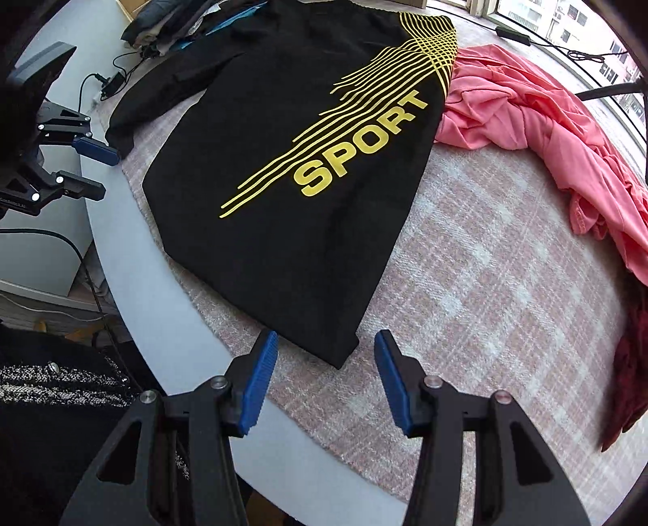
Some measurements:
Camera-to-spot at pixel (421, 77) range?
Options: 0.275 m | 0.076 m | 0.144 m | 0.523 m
0.144 m

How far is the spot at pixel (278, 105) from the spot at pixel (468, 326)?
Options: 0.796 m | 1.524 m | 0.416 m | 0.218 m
0.218 m

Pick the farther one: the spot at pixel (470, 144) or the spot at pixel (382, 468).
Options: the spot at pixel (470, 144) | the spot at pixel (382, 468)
the spot at pixel (470, 144)

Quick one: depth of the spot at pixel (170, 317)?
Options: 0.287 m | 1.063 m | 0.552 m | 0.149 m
0.149 m

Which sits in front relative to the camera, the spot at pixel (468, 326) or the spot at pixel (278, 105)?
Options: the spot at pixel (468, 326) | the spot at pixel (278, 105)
the spot at pixel (468, 326)

